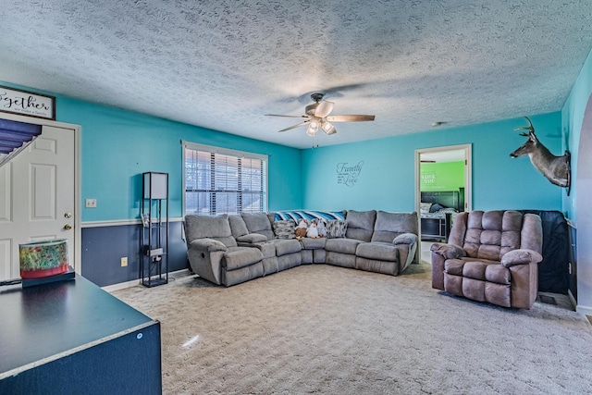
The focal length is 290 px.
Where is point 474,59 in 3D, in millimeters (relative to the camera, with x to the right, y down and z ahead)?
(1568, -1208, 2568)

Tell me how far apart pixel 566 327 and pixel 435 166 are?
23.3 feet

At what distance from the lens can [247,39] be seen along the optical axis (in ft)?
7.34

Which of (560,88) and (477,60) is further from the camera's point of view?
(560,88)

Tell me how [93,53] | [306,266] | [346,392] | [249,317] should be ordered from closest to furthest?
1. [346,392]
2. [93,53]
3. [249,317]
4. [306,266]

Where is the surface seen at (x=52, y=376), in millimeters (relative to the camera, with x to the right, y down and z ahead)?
(-636, 466, 765)

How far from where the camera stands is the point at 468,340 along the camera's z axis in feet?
8.04

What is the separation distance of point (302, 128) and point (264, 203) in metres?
1.98

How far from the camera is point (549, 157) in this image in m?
3.66

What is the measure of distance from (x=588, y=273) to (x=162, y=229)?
5202mm

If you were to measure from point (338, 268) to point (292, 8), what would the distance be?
393 centimetres

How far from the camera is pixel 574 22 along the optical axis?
6.61 ft

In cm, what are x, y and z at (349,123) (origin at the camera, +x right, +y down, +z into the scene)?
(85, -118, 466)

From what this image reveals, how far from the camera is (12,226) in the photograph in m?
3.14

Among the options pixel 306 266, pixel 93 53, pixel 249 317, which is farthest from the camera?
pixel 306 266

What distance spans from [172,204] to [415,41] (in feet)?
12.8

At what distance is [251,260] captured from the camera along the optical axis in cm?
413

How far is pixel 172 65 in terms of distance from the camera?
8.76ft

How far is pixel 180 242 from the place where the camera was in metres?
4.65

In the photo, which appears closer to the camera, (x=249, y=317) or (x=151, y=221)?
(x=249, y=317)

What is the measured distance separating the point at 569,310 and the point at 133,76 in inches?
201

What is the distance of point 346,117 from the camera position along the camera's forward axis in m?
3.34

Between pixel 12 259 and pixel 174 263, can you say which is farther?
pixel 174 263
